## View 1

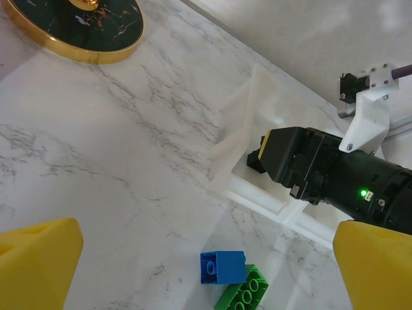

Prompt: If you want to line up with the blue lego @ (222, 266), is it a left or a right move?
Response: right

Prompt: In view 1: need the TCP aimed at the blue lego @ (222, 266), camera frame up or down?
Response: down

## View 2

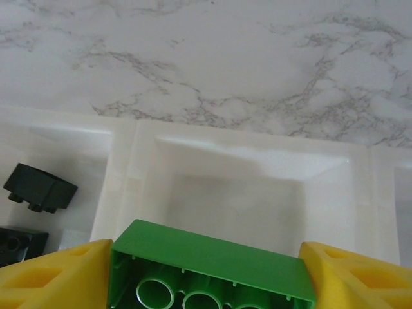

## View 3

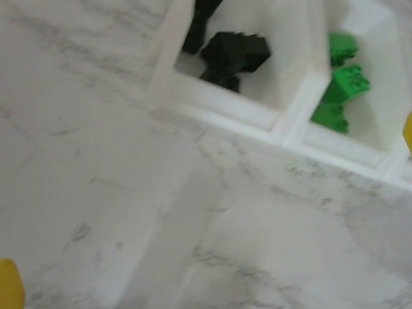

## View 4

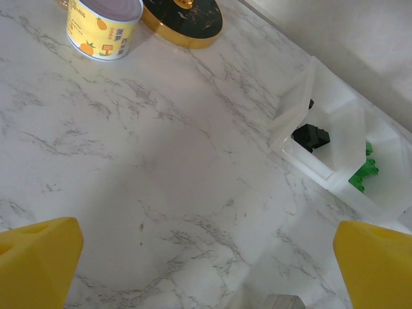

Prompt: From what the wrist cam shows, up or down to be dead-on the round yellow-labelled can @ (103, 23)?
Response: up

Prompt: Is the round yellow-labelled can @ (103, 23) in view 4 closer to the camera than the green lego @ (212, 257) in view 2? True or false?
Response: false

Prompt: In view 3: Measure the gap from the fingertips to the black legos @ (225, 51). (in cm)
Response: 27.1 centimetres

